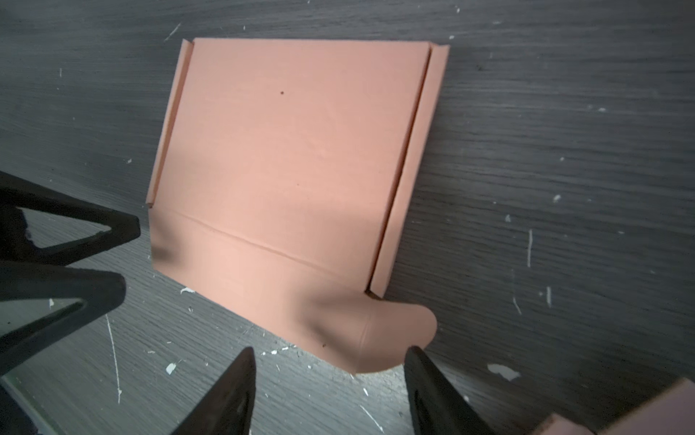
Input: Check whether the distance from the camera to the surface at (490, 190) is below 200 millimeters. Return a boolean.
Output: true
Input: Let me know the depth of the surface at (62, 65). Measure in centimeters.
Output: 28.6 centimeters
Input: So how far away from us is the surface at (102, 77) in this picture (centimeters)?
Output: 25.5 centimeters
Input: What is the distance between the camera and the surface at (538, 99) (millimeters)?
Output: 120 millimeters
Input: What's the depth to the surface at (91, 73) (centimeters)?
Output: 26.2 centimeters
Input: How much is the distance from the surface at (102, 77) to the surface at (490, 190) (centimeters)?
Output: 36.9 centimeters
